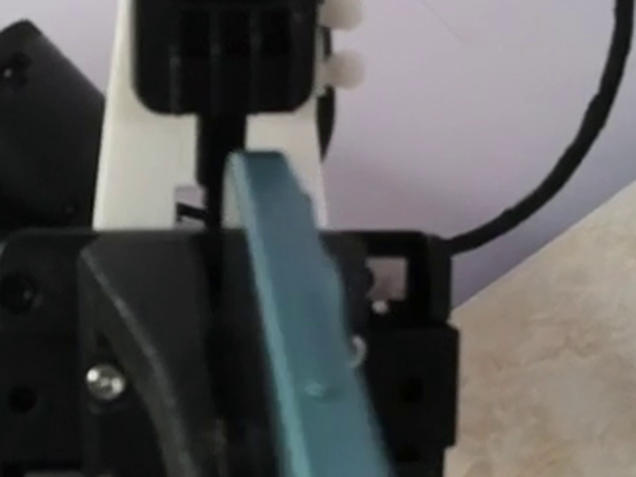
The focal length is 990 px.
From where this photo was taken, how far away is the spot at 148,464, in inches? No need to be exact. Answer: 7in
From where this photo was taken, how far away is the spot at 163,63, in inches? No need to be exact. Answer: 7in
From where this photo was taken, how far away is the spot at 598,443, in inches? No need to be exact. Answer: 20in
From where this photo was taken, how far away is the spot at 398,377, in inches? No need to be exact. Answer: 8in
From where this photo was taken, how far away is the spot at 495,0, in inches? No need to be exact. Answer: 27in
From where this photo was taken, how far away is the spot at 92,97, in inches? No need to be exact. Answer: 11in
